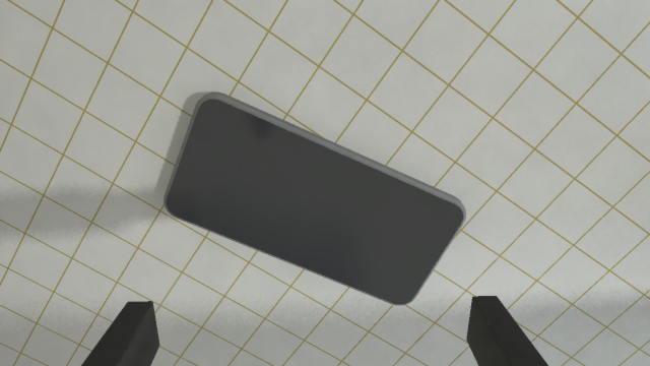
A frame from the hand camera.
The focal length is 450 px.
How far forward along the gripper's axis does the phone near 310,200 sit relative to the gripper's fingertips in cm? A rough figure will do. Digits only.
10

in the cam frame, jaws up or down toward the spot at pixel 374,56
up

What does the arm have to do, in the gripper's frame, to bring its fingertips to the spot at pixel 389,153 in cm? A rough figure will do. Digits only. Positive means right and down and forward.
(4, -2, 11)

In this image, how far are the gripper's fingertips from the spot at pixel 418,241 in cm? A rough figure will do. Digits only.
12

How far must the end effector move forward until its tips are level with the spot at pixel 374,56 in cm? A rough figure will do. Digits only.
11

